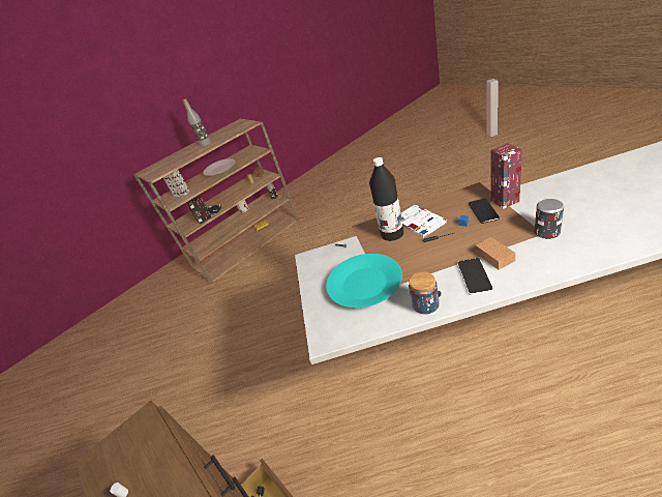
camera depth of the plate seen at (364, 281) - 1.28 m
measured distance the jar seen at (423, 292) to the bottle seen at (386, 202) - 0.38 m
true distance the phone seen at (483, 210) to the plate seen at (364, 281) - 0.53 m
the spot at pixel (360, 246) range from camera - 1.43 m
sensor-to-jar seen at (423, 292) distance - 1.06 m
